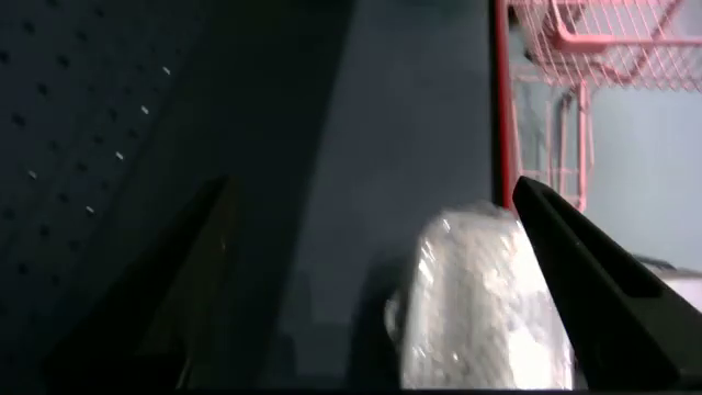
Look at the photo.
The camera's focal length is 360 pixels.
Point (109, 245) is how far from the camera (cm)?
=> 27.7 centimeters
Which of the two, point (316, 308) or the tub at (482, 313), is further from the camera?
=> point (316, 308)
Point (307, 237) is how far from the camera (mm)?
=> 259 millimeters
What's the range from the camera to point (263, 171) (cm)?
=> 29.0 centimeters
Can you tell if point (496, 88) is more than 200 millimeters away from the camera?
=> yes
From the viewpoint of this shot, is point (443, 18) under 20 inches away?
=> yes
